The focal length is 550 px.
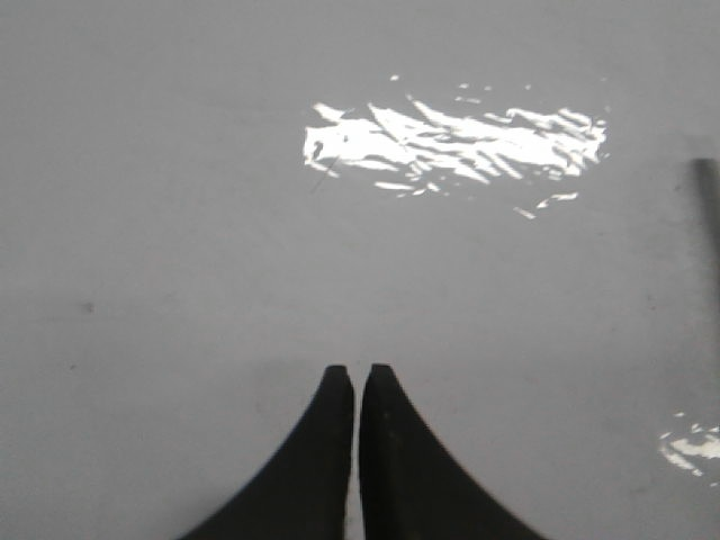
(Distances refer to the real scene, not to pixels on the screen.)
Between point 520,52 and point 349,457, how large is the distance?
0.17m

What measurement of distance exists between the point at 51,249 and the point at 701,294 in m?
0.21

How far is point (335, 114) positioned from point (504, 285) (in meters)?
0.08

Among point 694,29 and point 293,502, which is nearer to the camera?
point 293,502

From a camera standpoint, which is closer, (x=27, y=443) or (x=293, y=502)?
(x=293, y=502)

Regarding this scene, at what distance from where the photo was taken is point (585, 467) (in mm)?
171

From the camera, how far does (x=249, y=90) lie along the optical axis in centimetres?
18.7

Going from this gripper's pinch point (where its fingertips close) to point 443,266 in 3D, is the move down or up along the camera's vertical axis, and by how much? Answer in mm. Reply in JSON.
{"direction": "up", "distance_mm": 27}

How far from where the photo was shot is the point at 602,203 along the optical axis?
0.20m

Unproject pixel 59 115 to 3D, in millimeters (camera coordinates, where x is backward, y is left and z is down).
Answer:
(-176, 95, -42)

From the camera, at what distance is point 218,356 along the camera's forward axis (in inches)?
6.56

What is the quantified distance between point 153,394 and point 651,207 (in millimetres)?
176

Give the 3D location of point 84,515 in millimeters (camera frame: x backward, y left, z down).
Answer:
(-153, 75, 73)

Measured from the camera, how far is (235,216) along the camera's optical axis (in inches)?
6.97

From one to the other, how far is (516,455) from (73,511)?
127mm

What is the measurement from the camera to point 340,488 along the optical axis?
72 mm

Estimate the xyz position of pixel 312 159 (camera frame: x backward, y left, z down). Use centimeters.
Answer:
(-18.4, 1.6, -2.9)

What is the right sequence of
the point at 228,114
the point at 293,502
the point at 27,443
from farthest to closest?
the point at 228,114 → the point at 27,443 → the point at 293,502

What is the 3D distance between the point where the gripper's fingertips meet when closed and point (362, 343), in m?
0.06

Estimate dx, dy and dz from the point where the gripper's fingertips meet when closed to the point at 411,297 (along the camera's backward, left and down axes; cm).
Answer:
(-6.1, -1.7, -1.7)

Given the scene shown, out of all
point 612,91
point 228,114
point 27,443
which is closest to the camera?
point 27,443

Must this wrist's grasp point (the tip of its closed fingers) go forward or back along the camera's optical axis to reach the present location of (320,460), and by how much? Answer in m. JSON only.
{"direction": "back", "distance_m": 0.039}

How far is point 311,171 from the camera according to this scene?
183mm

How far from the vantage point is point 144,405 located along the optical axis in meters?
0.16

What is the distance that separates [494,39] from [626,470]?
0.499ft

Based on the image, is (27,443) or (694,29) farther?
(694,29)

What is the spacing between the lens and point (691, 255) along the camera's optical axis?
19.4 centimetres
